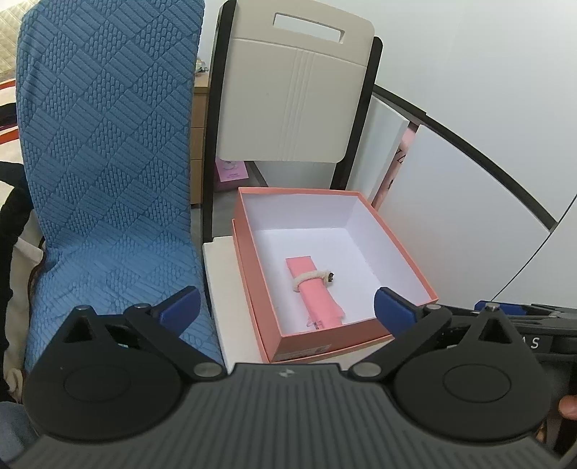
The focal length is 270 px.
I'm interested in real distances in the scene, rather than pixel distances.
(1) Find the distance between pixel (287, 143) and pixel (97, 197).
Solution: roughly 16.7 inches
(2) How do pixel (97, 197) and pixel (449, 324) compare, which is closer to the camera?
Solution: pixel (449, 324)
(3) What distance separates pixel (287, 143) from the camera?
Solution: roughly 22.8 inches
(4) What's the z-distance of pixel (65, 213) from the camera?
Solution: roughly 16.3 inches
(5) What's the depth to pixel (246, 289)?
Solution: roughly 19.8 inches
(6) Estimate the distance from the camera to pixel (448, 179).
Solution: roughly 19.1 inches
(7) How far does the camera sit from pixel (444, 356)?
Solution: roughly 2.3 inches
